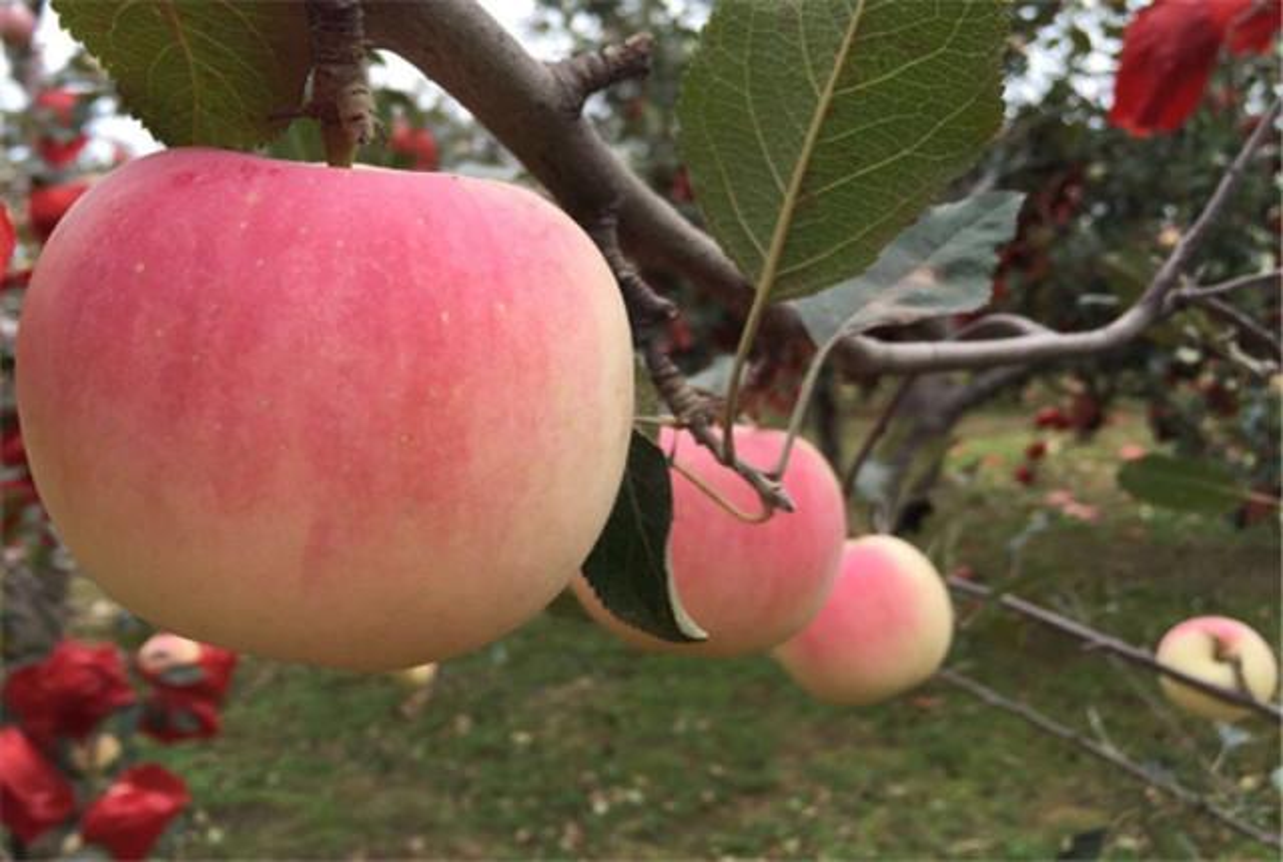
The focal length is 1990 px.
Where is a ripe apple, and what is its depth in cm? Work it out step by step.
Position in the image: (323, 401)
Opposite edges: (17, 359), (624, 450)
Size in the image = √((624 − 17)² + (450 − 359)²) = 614 px
Actual size ≈ 8.5 cm
Depth = focal length × actual size / size in the image = 1990 × 8.5 / 614 = 27.5 cm
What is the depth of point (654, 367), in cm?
33.3
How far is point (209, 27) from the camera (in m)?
0.284
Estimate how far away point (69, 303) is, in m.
0.276
